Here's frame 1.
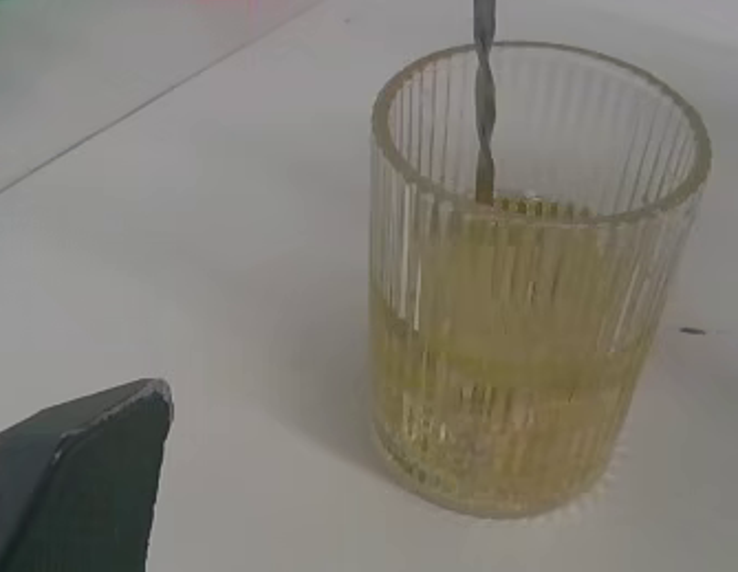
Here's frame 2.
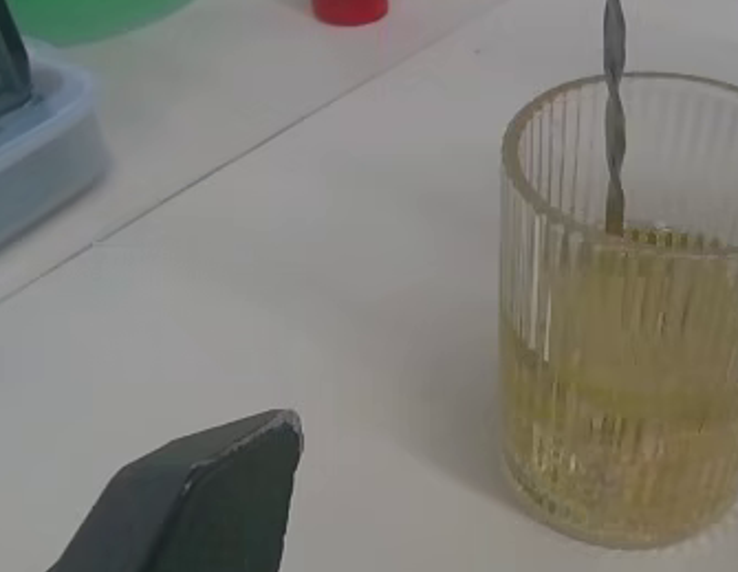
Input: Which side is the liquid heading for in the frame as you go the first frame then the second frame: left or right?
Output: Right.
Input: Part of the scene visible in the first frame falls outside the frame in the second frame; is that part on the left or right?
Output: Right.
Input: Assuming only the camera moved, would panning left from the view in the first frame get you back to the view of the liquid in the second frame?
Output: Yes.
